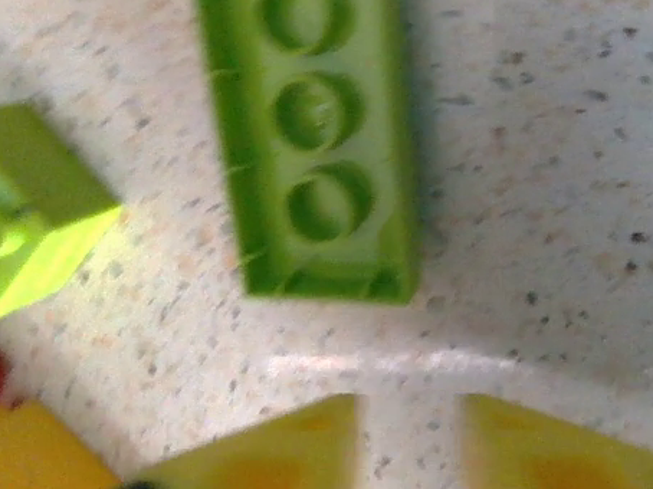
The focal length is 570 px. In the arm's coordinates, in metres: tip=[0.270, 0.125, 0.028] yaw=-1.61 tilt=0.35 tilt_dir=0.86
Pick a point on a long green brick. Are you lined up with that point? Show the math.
Long green brick: at (311, 99)
Going straight down, the gripper lands at: (436, 365)
Error right in the image ≈ -0.019 m
Error up in the image ≈ 0.052 m
Image right, in the arm's axes = (cos(yaw), sin(yaw)) = (cos(-1.61), sin(-1.61)) = (-0.039, -0.999)
Image up, in the arm's axes = (-sin(yaw), cos(yaw)) = (0.999, -0.039)
Move = error right * image right + error up * image up = -0.019 * (-0.039, -0.999) + 0.052 * (0.999, -0.039) = (0.053, 0.017) m
Target = tip + move = (0.270, 0.125) + (0.053, 0.017) = (0.323, 0.142) m
Distance to move = sqrt(0.053^2 + 0.017^2) = 0.056 m
Lined up (within 0.02 m)? 0.056 >= 0.02, so no
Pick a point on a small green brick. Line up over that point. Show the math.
Small green brick: at (12, 209)
Going straight down, the gripper lands at: (436, 365)
Error right in the image ≈ -0.077 m
Error up in the image ≈ 0.032 m
Image right, in the arm's axes = (cos(yaw), sin(yaw)) = (cos(-1.61), sin(-1.61)) = (-0.039, -0.999)
Image up, in the arm's axes = (-sin(yaw), cos(yaw)) = (0.999, -0.039)
Move = error right * image right + error up * image up = -0.077 * (-0.039, -0.999) + 0.032 * (0.999, -0.039) = (0.035, 0.076) m
Target = tip + move = (0.270, 0.125) + (0.035, 0.076) = (0.305, 0.201) m
Distance to move = sqrt(0.035^2 + 0.076^2) = 0.084 m
Lined up to begin with (within 0.02 m)? 0.084 >= 0.02, so no
